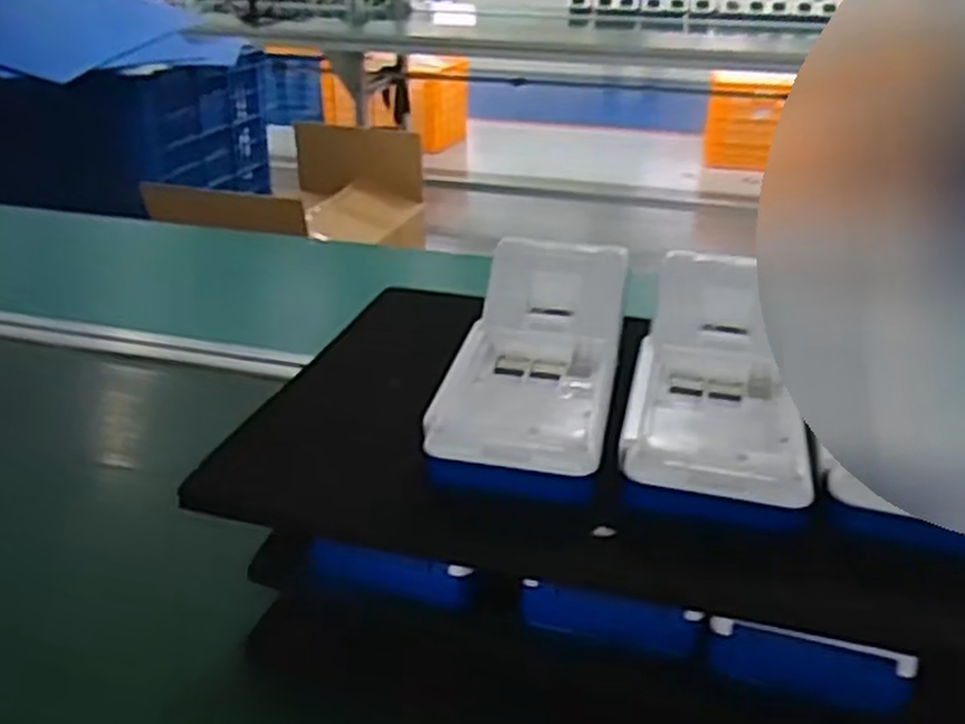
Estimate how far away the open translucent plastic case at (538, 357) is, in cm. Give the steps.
Edge pixels: (535, 239), (505, 469)
Real span ≈ 11.6 cm
Apparent span = √((535 − 505)² + (469 − 239)²) = 232 px
Focal length ≈ 860 px
Distance from the camera = focal length × real span ÷ apparent span = 860 × 11.6 ÷ 232 = 43.0 cm
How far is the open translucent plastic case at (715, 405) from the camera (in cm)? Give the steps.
Edge pixels: (715, 254), (715, 519)
Real span ≈ 12.7 cm
Apparent span = 519 − 254 = 265 px
Distance from the camera = focal length × real span ÷ apparent span = 860 × 12.7 ÷ 265 = 41.2 cm
